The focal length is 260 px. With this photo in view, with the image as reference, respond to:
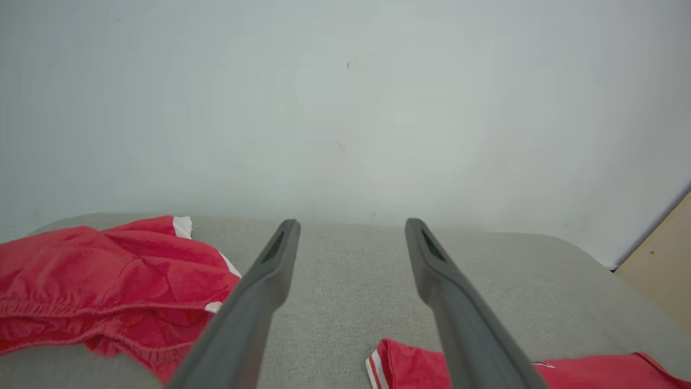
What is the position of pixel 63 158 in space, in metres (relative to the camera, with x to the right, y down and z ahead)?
(-0.536, -0.092, 0.473)

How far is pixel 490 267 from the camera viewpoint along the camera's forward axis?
441 millimetres

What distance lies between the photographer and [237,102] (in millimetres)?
491

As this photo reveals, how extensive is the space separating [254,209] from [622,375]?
658 mm

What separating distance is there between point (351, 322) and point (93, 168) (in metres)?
0.577

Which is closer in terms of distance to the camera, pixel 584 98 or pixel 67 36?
pixel 67 36

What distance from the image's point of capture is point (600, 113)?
681 millimetres

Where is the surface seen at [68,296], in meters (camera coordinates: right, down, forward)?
(-0.229, 0.074, 0.206)

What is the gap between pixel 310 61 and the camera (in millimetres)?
482

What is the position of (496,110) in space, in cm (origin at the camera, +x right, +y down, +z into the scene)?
(35.4, -22.6, 61.5)

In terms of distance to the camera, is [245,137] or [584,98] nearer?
[245,137]

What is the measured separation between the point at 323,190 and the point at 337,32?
322mm

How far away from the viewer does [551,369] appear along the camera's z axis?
0.279 metres

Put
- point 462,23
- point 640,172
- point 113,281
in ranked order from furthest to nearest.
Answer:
point 640,172
point 462,23
point 113,281

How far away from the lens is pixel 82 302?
206 millimetres

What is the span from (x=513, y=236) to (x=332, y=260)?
1.497 feet

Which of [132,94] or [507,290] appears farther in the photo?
[132,94]

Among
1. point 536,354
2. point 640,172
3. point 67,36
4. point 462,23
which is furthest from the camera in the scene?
point 640,172

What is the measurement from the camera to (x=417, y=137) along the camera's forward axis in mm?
608

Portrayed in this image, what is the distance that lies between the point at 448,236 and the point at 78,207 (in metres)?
0.762

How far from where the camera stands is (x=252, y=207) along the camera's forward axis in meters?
0.611

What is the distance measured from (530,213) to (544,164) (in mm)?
172

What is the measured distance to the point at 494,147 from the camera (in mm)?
667
